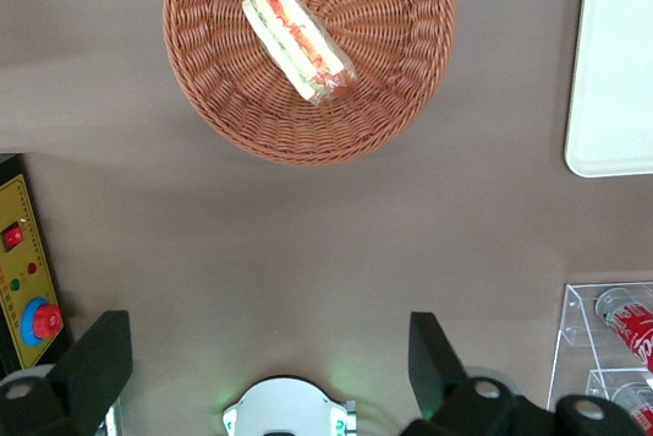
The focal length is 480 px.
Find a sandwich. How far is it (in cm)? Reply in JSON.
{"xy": [298, 41], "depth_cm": 43.9}
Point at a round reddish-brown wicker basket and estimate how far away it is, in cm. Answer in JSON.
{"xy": [214, 81], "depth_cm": 52.6}
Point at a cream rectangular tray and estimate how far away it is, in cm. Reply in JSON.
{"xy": [636, 50], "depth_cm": 52.9}
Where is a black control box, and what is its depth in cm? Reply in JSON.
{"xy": [5, 260], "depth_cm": 54.4}
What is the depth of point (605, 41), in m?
0.525
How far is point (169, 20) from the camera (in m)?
0.478
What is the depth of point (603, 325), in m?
0.654
